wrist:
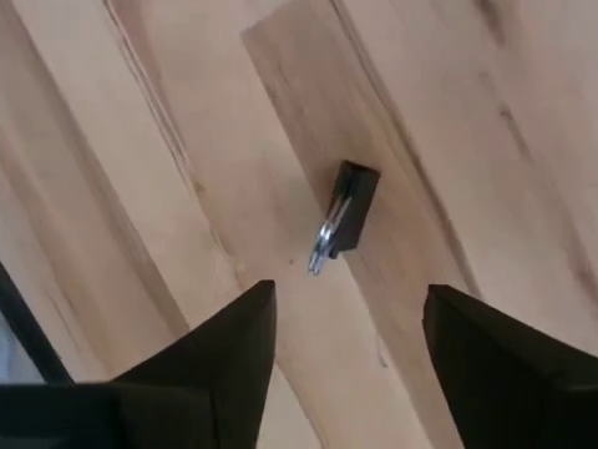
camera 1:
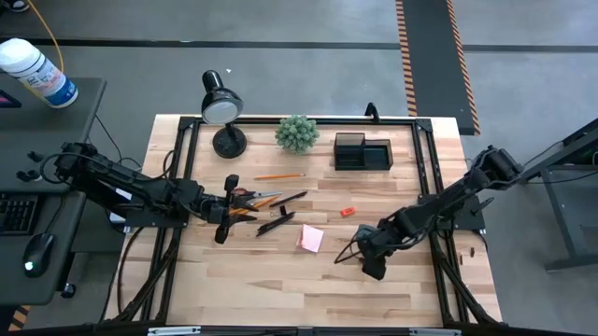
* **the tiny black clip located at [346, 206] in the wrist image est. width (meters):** 0.015
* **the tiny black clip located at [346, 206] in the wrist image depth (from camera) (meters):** 0.150
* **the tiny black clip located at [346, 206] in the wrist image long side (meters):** 0.039
